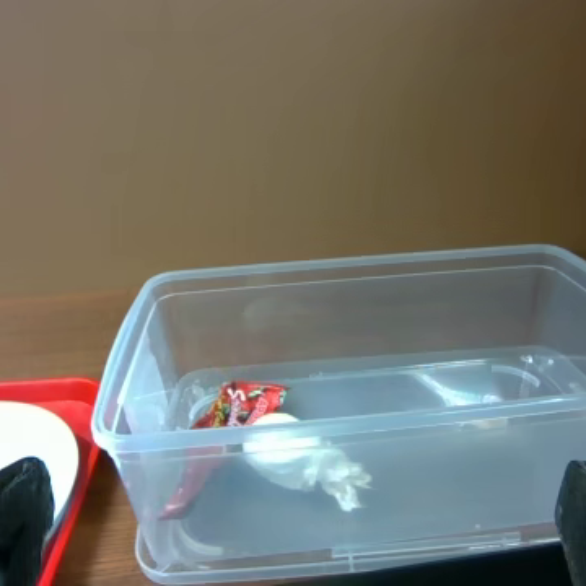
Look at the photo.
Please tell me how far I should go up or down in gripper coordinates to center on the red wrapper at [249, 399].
Down by 0.163 metres.
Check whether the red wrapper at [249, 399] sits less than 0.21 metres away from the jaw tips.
Nope.
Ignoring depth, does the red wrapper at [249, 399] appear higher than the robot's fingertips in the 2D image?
Yep.
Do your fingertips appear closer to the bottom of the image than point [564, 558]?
Nope.
